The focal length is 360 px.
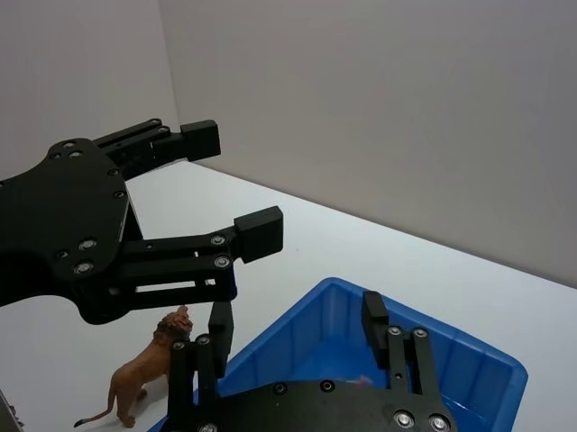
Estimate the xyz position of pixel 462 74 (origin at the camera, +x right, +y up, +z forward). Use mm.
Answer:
(210, 171, 423)

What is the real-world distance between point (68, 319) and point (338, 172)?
0.439m

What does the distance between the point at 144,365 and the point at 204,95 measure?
59.0 centimetres

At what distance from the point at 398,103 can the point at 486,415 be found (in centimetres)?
37.8

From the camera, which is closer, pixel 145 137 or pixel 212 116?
pixel 145 137

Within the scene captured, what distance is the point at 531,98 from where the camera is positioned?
1.275 ft

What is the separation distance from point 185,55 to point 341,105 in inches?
15.27

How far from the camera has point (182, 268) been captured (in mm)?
119

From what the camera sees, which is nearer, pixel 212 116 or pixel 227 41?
pixel 227 41

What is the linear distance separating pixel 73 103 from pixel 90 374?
0.520 meters

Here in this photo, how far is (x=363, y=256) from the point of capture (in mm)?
505

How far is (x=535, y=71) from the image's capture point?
14.85 inches

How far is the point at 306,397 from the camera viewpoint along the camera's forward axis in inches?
4.42

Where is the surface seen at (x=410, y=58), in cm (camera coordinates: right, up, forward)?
(15.9, 20.5, 45.5)

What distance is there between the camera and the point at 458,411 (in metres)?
0.299

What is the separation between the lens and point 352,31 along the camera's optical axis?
488mm

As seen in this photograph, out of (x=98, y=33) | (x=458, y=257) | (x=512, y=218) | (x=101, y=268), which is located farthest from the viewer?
(x=98, y=33)

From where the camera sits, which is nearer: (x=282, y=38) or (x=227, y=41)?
(x=282, y=38)

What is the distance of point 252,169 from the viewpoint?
2.415 ft

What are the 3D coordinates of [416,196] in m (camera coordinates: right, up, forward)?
(0.191, 0.029, 0.525)

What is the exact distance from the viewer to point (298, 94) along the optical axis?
0.588 meters

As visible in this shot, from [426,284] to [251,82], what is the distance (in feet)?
1.494

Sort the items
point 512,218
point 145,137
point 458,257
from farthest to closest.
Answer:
point 458,257, point 512,218, point 145,137
